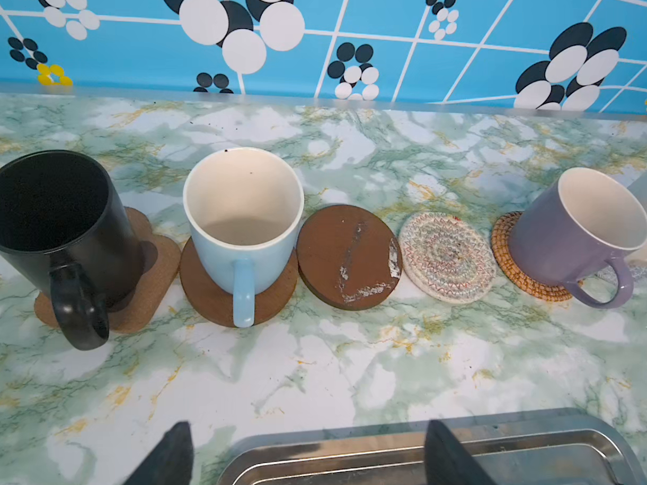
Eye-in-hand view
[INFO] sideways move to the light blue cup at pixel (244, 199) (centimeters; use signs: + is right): -4.8
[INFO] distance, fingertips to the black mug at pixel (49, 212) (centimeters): 28.2
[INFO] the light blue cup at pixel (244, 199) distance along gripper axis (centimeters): 21.7
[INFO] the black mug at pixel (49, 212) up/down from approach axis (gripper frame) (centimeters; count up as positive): -2.2
